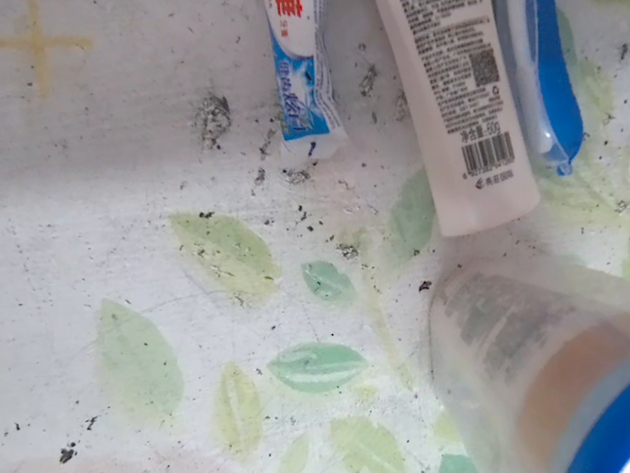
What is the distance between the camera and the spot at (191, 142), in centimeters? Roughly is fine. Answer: about 22 centimeters
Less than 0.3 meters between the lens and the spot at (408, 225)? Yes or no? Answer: yes
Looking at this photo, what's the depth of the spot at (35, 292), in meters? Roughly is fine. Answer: about 0.22 meters
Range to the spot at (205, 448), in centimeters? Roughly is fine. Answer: about 23 centimeters
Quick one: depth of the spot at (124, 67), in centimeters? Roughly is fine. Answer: about 22 centimeters
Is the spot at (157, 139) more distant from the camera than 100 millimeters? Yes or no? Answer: yes
